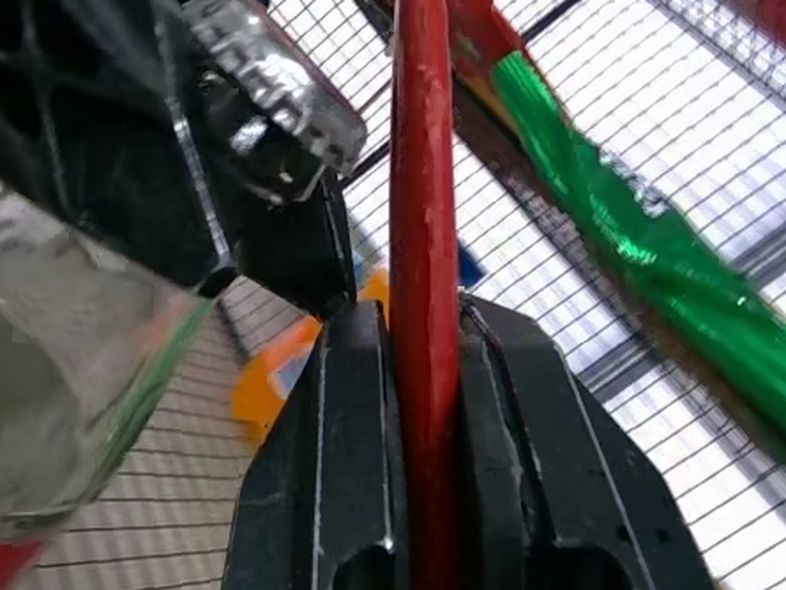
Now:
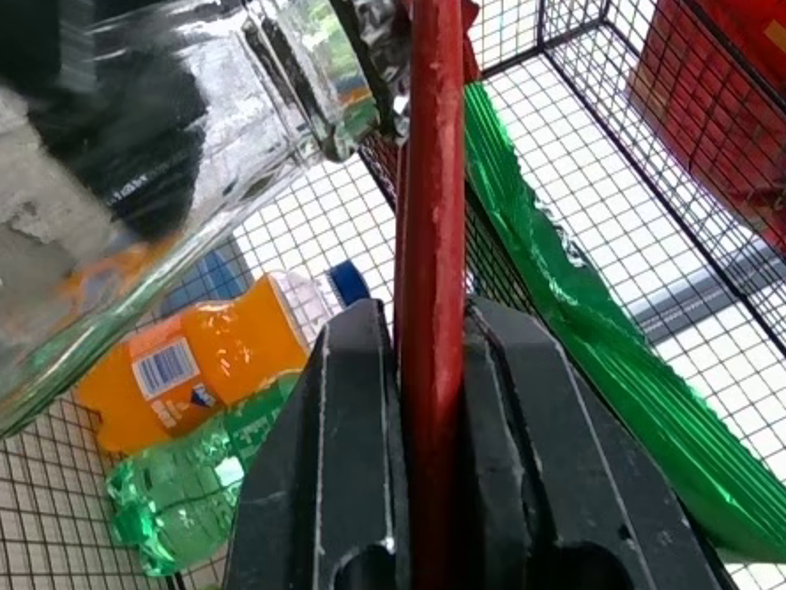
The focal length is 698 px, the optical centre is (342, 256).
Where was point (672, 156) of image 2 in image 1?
[780, 48]
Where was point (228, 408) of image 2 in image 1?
hidden
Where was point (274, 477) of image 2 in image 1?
on the gripper
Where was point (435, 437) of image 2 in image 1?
on the gripper
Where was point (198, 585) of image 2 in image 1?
hidden
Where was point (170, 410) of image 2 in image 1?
hidden
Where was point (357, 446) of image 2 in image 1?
on the gripper
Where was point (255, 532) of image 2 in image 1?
on the gripper
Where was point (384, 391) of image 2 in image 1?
on the gripper
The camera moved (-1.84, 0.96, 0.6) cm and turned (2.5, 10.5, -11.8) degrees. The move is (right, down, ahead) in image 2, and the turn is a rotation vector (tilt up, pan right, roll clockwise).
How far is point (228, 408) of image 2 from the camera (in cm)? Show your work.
Same point in image 1: hidden, so can't triangulate
Estimated depth ≈ 39.5 cm
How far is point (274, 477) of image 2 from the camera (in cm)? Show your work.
Same point in image 1: it moves with the camera, so can't triangulate
Estimated depth ≈ 6.5 cm
